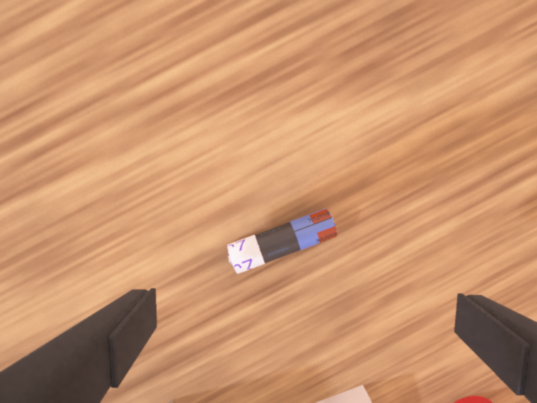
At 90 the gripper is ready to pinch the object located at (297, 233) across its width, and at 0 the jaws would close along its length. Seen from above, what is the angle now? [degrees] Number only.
20

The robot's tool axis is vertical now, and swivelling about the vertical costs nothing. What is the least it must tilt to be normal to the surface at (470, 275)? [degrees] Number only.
0

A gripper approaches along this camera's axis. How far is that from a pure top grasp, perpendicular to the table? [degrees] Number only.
15

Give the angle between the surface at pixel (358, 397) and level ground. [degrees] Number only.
90

